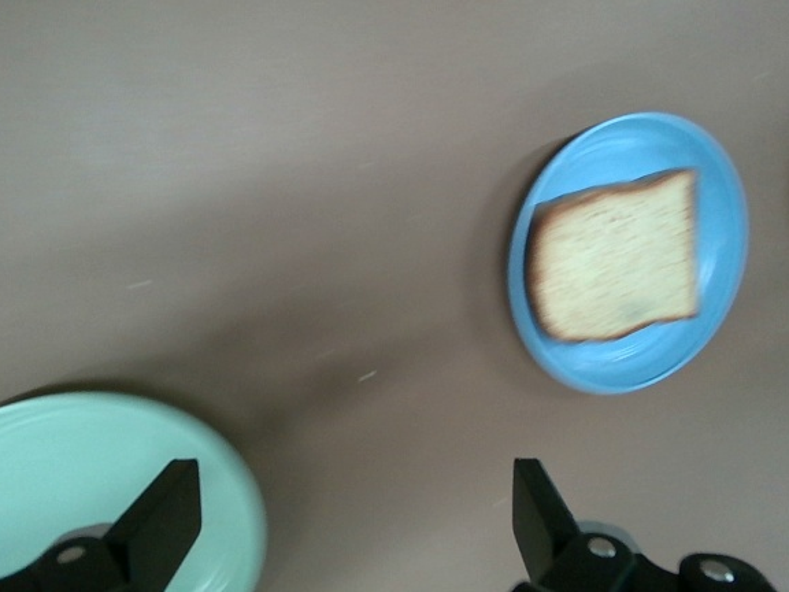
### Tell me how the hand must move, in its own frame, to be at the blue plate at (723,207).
Right by 26.5 centimeters, up by 8.8 centimeters, forward by 25.0 centimeters.

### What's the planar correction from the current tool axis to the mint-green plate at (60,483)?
Left by 17.8 centimeters, down by 7.1 centimeters.

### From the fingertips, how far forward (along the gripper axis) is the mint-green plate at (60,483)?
Approx. 12.9 centimeters.

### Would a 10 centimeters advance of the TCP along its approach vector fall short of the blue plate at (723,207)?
Yes.

